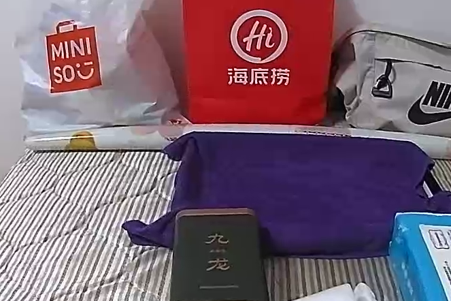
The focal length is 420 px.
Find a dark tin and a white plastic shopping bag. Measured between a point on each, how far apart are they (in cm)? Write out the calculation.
Dark tin: at (217, 272), depth ≈ 34.1 cm
White plastic shopping bag: at (88, 30), depth ≈ 51.8 cm
Gap across the image ≈ 36.6 cm
Depth gap = 51.8 - 34.1 = 17.7 cm
Distance = √(gap across the image² + depth gap²) = √(36.6² + 17.7²) = 40.7 cm
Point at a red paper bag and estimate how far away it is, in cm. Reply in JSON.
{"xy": [260, 44], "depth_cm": 59.9}
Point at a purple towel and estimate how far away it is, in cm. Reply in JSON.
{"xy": [306, 189], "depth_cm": 54.4}
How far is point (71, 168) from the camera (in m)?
0.58
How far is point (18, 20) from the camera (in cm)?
53.4
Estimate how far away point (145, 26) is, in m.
0.56
